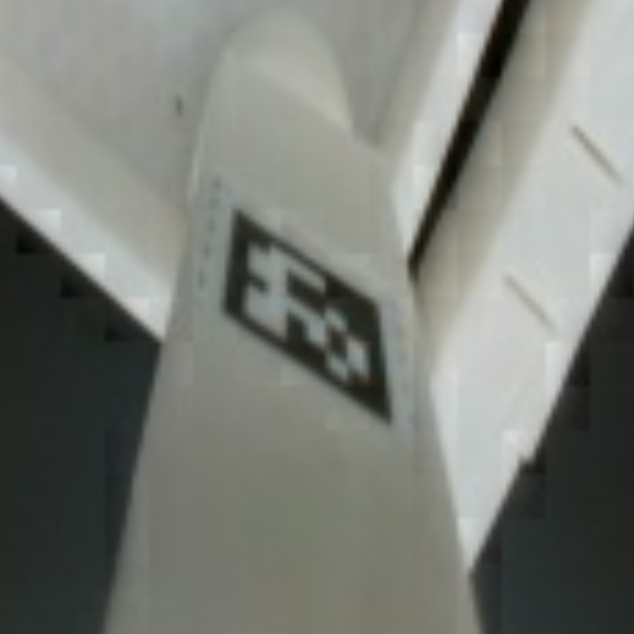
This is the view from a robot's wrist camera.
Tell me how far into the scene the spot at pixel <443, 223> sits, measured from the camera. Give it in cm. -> 19.2 cm
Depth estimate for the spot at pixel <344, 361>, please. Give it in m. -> 0.099 m
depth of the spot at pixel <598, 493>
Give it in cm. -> 21.2 cm
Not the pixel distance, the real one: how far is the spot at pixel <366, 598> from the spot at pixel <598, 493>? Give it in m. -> 0.150 m
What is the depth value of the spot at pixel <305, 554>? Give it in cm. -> 7.5 cm
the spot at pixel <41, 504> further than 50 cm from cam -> no
